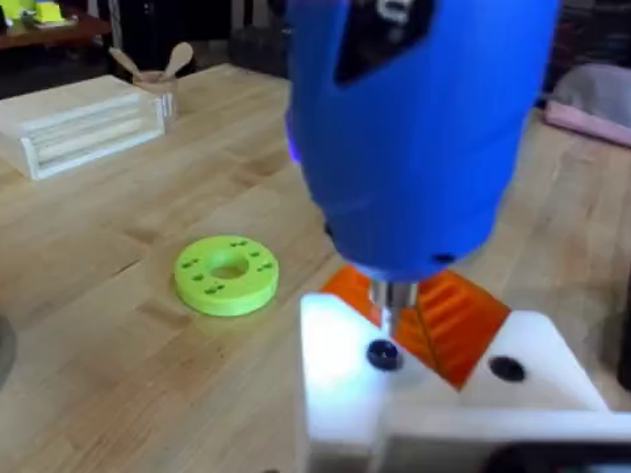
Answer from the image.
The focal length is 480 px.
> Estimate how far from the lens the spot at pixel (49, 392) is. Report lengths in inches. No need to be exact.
12 in
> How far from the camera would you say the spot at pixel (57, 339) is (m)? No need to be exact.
0.35 m
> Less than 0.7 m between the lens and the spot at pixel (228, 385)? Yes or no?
yes
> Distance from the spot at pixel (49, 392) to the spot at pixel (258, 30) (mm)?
775 mm
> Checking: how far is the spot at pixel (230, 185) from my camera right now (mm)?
566 mm
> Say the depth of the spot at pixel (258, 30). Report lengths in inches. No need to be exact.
36 in
